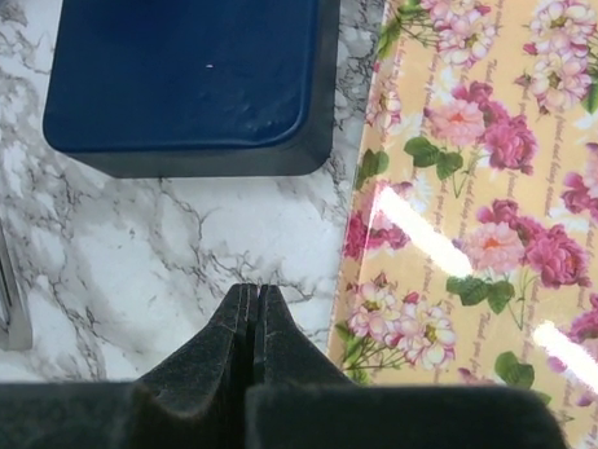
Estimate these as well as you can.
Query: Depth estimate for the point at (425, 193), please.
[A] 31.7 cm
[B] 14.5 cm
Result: A
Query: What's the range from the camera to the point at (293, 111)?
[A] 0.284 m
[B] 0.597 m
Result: A
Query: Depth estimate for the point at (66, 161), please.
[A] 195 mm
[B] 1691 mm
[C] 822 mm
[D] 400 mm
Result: D
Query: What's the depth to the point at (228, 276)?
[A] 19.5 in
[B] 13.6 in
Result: B
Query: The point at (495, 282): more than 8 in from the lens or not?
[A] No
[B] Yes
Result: B
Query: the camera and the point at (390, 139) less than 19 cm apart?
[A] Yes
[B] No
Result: B
